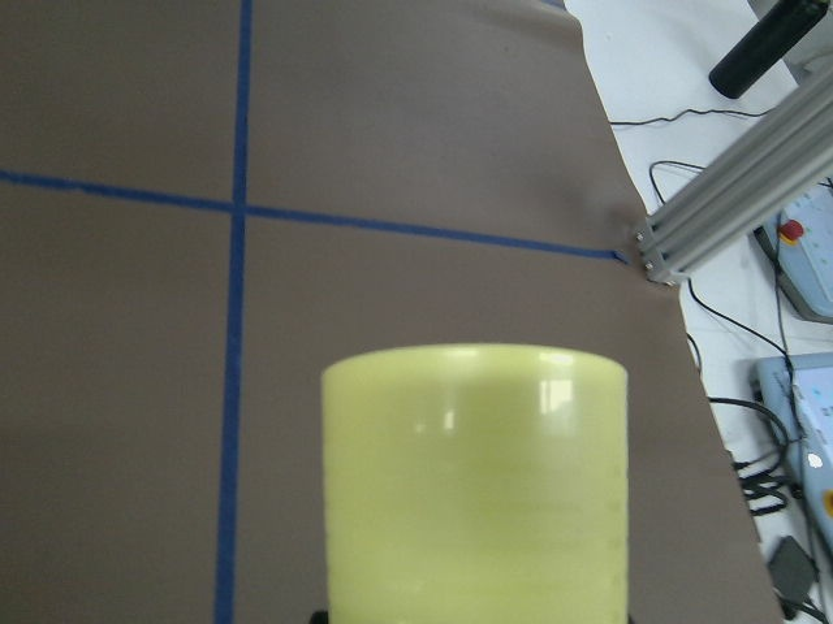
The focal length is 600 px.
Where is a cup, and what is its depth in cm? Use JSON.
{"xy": [475, 481], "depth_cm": 9.1}
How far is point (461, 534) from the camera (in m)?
0.090
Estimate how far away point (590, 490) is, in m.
0.097
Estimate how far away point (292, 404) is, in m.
0.379
